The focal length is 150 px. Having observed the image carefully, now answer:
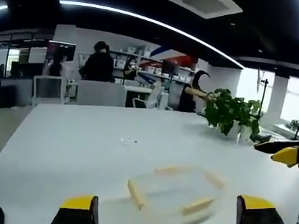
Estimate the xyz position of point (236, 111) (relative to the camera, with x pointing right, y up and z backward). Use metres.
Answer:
(0.479, 0.010, -0.744)

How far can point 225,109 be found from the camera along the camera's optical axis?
76.5cm

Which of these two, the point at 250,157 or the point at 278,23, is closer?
the point at 250,157

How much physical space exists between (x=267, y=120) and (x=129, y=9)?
19.236 ft

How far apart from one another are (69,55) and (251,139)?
3282mm

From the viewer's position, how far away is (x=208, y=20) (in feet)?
10.350

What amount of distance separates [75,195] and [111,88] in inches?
49.46

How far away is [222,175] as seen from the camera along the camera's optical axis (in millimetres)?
425

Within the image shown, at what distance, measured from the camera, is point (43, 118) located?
0.633 metres

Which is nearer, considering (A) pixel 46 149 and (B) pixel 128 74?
(A) pixel 46 149

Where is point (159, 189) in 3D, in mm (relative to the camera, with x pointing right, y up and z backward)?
(20, -185, -329)

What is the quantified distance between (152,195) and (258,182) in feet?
1.243

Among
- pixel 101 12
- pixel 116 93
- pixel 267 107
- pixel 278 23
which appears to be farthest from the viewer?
pixel 267 107

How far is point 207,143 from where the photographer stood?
2.287 feet

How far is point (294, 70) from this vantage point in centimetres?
352.8

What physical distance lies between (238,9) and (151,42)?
4.177 metres

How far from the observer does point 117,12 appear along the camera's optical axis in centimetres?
352.3

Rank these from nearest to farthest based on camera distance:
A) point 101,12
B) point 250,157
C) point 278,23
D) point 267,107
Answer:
point 250,157 → point 278,23 → point 101,12 → point 267,107

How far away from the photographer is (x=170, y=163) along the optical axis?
0.464 m

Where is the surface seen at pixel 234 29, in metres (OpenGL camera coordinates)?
(2.115, 2.257, -3.131)

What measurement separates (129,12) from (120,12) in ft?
0.855

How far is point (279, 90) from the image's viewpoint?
4131 millimetres

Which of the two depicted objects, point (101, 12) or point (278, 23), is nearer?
point (278, 23)
